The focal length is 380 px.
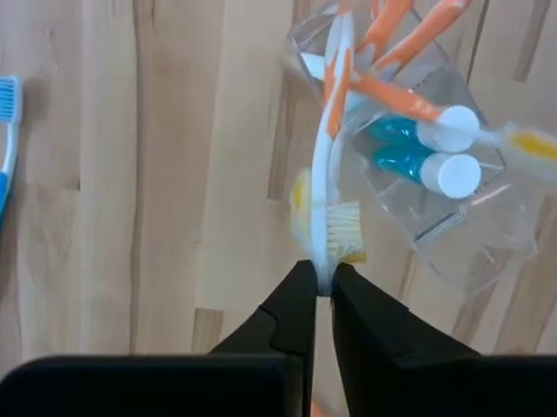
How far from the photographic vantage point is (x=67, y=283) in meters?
0.286

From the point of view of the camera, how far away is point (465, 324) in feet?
1.043

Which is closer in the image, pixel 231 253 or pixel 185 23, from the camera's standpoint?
pixel 185 23

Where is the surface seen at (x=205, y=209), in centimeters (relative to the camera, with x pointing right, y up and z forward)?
(-5.3, -0.1, 27.8)

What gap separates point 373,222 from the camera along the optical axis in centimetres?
28.9

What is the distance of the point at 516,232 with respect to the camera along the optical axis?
29.8 cm

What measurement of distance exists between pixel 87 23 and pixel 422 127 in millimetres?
216

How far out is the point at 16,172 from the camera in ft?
0.862

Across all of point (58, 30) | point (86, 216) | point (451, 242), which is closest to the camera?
point (58, 30)

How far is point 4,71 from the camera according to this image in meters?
0.246

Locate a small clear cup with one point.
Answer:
(470, 232)

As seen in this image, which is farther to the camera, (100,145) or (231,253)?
(231,253)

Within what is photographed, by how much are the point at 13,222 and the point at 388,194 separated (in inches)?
10.81

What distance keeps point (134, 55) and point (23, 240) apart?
156mm

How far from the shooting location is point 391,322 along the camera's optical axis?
69 mm

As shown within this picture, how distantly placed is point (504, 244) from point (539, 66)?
5.41 inches

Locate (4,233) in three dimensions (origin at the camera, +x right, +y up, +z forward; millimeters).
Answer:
(-198, -18, 273)

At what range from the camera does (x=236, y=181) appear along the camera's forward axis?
0.274 meters
